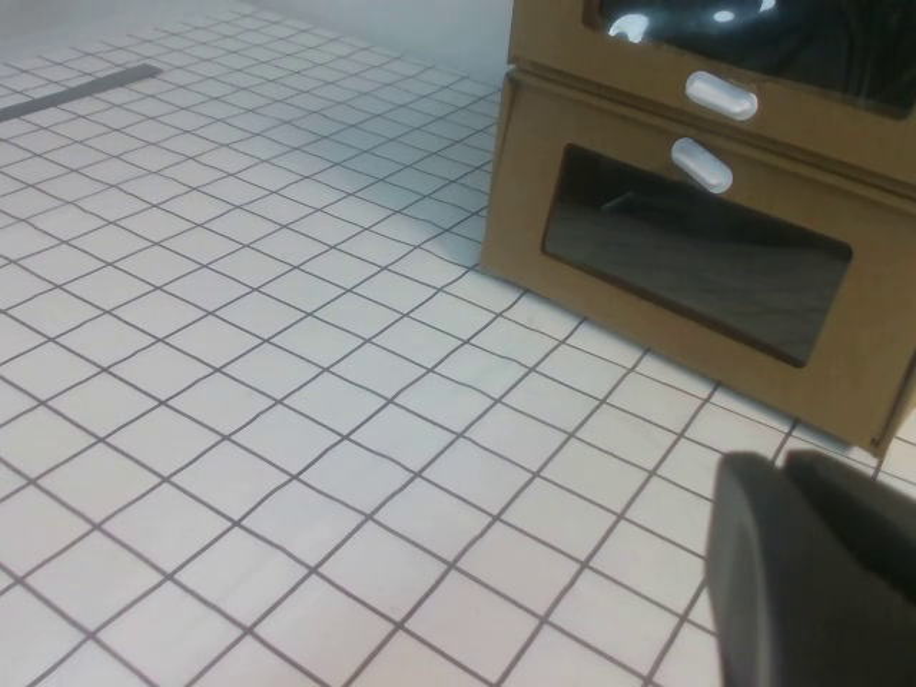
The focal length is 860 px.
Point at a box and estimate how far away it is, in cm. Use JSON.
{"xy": [827, 358], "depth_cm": 46.7}
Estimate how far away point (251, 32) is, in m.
1.065
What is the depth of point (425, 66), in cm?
101.1
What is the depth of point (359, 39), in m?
1.083
